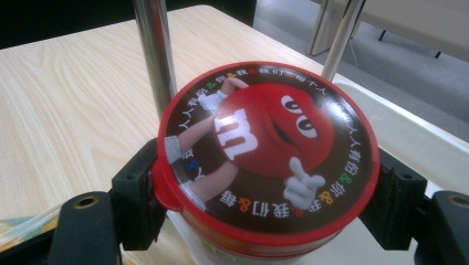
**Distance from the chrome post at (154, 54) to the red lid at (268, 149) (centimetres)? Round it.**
Somewhere around 7 centimetres.

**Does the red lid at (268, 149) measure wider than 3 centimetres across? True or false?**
True

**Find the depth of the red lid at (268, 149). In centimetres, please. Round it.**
That's 7 centimetres.

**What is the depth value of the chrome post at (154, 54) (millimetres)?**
Roughly 101 millimetres.

